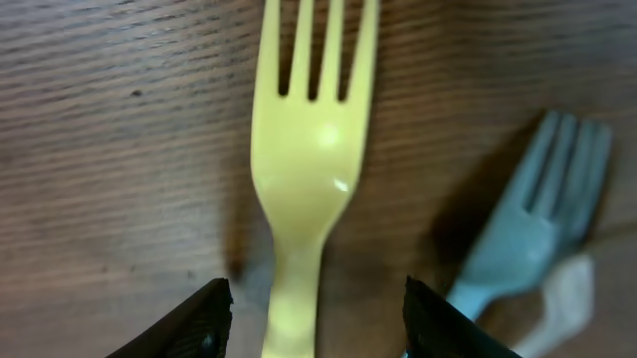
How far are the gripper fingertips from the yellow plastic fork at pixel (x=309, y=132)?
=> 51 millimeters
